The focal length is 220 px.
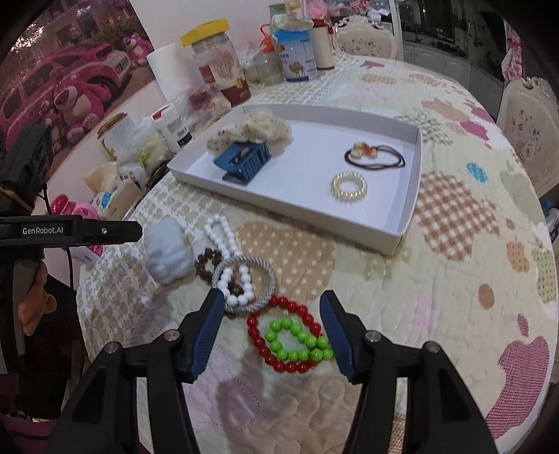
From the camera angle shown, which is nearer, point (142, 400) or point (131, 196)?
point (142, 400)

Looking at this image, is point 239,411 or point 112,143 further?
point 112,143

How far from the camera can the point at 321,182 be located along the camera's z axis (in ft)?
0.790

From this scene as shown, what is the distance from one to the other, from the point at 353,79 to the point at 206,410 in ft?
2.375

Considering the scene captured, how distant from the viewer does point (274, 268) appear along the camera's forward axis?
20.0 centimetres

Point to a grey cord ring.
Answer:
(266, 279)

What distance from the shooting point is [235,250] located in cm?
21.7

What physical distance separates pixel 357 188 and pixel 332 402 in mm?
212

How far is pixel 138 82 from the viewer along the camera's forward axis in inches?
13.73

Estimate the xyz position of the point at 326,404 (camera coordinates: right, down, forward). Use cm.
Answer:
(4.4, 12.7, 12.3)

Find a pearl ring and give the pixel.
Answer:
(349, 185)

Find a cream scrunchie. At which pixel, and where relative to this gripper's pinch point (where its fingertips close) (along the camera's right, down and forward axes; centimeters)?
(255, 127), offset (-2.0, -18.4, 12.8)

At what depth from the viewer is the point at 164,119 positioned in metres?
0.315

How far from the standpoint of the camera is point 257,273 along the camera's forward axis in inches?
7.95

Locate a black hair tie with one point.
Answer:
(376, 157)

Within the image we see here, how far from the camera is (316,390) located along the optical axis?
0.433ft

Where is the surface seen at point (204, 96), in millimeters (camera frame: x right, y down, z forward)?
(-148, -326, 397)

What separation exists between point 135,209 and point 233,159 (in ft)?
0.662

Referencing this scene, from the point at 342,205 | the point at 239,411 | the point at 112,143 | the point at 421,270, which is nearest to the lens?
the point at 239,411

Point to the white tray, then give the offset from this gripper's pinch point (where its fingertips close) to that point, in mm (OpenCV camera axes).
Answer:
(391,234), offset (96, -40, 21)

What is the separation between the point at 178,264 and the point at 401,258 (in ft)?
0.706

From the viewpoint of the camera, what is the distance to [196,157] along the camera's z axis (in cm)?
34.4

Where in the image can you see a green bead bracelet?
[299,341]
